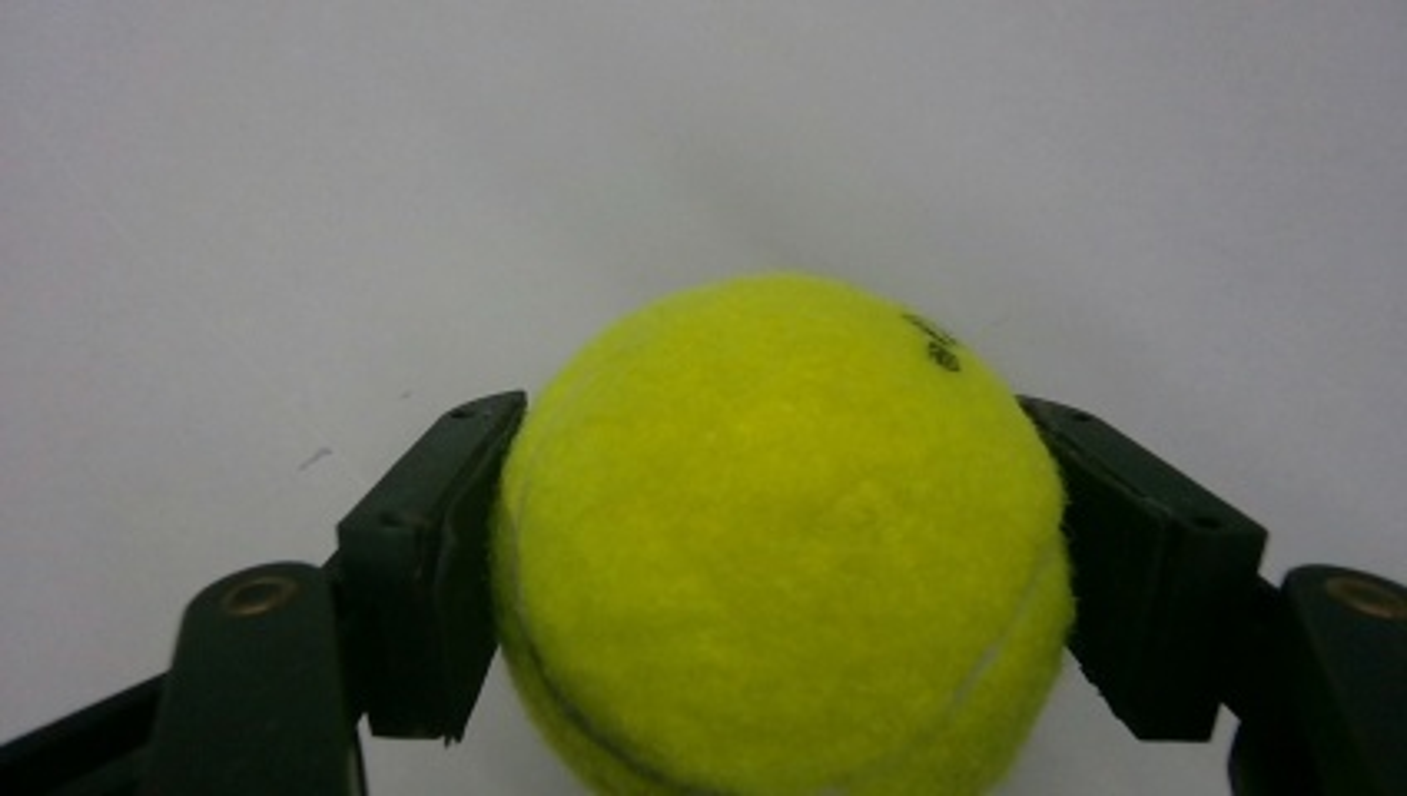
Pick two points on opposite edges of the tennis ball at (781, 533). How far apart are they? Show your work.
Real size ≈ 5.9 cm
Endpoints: (496, 533), (1056, 533)
Size in pixels = 1056 - 496 = 560 px
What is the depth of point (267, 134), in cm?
14.6
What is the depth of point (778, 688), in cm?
6.3
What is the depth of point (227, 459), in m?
0.127
